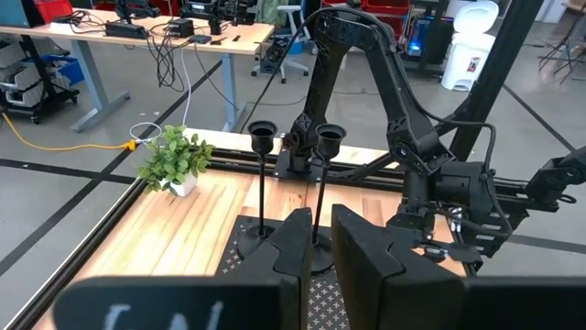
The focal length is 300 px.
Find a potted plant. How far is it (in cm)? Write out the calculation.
Position in the image: (179, 159)
Opposite edges: (153, 191), (188, 140)
Size in pixels = sqrt((188 - 153)^2 + (191 - 140)^2) = 62 px
Actual size: about 14.0 cm
Distance from the camera = focal length * actual size / size in pixels = 300 * 14.0 / 62 = 67.7 cm
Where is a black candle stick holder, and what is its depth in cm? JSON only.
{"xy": [263, 128], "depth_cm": 32.3}
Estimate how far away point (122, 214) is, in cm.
65.0
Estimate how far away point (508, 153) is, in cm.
260.4
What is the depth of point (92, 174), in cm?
208.2
